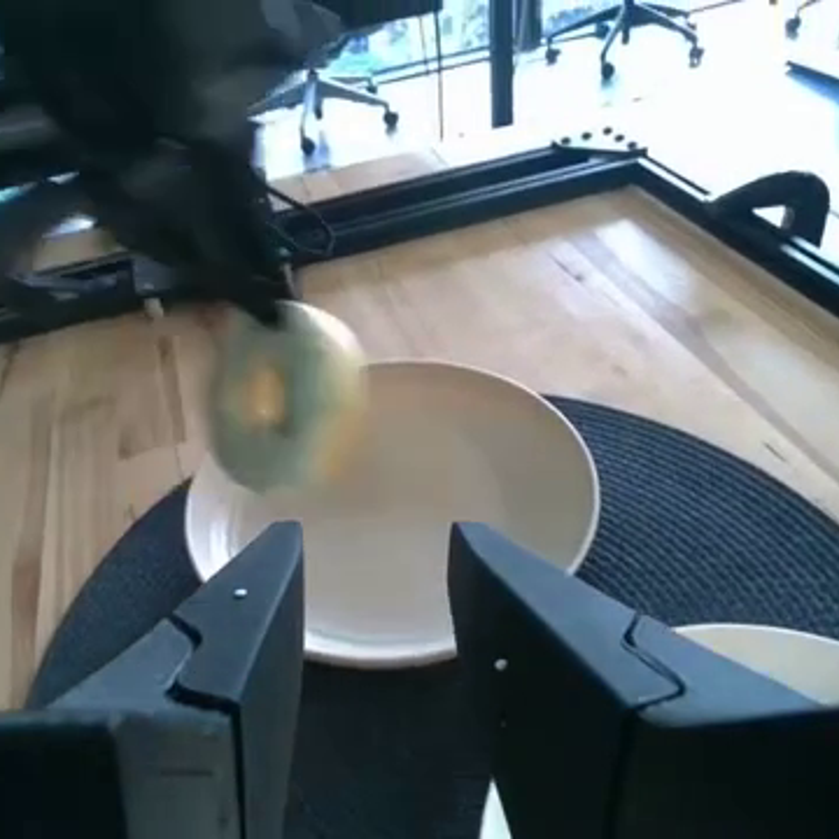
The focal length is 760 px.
Query: If the image were mistakenly rotated a full 360 degrees, which side of centre would the yellow donut land on, left or right?
Result: left
Query: Which way, left or right, is the wrong direction to pan the camera to centre the yellow donut?
Result: right
